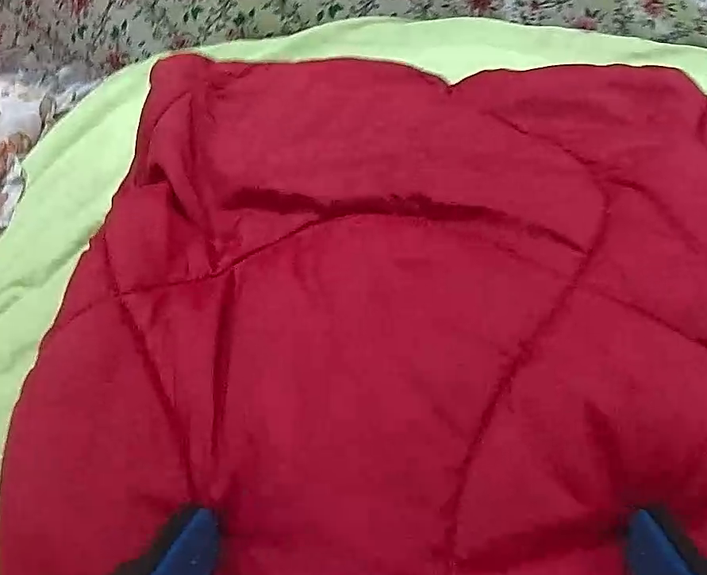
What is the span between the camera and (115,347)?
0.131 m

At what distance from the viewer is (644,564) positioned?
74mm

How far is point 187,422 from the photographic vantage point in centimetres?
11.2

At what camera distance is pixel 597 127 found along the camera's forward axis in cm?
18.9

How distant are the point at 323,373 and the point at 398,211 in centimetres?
6.2

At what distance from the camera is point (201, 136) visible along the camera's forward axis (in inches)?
7.63

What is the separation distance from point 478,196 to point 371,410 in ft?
0.261

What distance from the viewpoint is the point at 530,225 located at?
0.142m

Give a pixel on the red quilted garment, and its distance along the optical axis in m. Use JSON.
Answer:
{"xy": [444, 325], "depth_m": 0.119}

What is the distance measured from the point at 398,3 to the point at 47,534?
1.707 ft

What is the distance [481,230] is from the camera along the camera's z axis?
5.61 inches

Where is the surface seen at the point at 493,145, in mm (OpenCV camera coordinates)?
(50, -54, 175)

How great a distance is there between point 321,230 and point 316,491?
0.079 meters

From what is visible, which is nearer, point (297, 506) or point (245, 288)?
point (297, 506)

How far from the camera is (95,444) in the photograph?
11.2 cm

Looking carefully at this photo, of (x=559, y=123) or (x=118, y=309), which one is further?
(x=559, y=123)

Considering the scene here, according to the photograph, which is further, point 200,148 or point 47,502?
point 200,148

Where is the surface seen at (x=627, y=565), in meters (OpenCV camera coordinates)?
(0.058, 0.058, 0.080)
